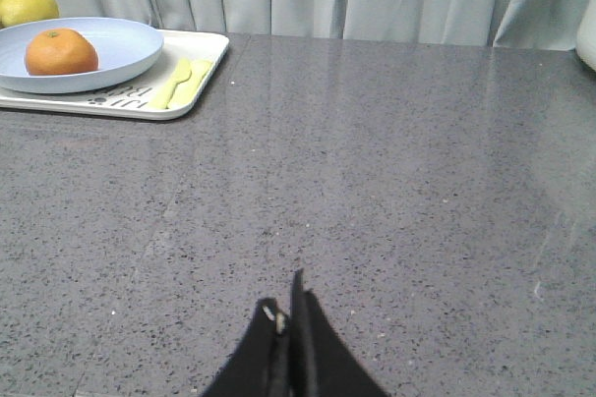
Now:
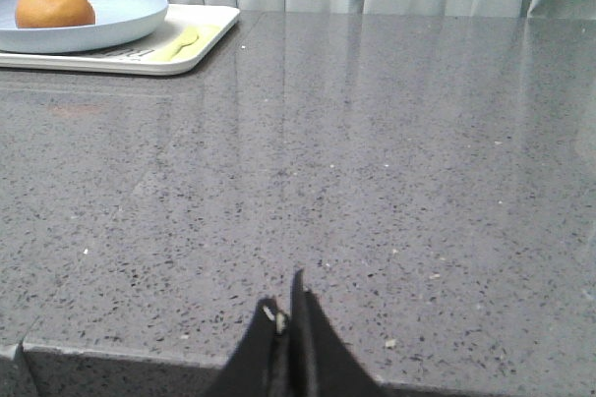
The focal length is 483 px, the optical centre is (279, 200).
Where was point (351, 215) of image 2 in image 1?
[321, 276]
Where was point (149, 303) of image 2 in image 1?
[166, 360]
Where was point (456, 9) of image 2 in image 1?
[429, 35]
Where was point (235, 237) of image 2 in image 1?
[229, 298]
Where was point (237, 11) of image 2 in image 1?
[227, 40]
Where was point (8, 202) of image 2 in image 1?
[44, 264]
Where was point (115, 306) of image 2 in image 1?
[140, 363]
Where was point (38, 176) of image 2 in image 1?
[65, 236]
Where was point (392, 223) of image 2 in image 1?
[353, 284]
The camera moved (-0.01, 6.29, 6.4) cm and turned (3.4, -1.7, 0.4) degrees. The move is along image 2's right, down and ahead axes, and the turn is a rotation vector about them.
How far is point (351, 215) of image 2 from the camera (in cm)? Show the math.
Same point in image 1: (321, 276)
Lens distortion: small
Without the rotation = (321, 276) rotated by (-3.4, 1.7, -0.4) degrees = (337, 306)
Disparity in y = 306 - 215 = 91 px
Pixels from centre = 306 - 200 = 106 px
Depth = (focal length · move down - pixels from centre · move ahead) / disparity = (483 · 6.29 - 106 · 6.4) / 91 = (3038.07 - 678.4) / 91 = 2359.67 / 91 = 25.9 cm
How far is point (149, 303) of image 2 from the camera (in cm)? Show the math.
Same point in image 1: (166, 360)
Lens distortion: small
Without the rotation = (166, 360) rotated by (-3.4, 1.7, -0.4) degrees = (180, 392)
Disparity in y = 392 - 303 = 89 px
Pixels from centre = 392 - 200 = 192 px
Depth = (focal length · move down - pixels from centre · move ahead) / disparity = (483 · 6.29 - 192 · 6.4) / 89 = (3038.07 - 1228.8) / 89 = 1809.27 / 89 = 20.3 cm
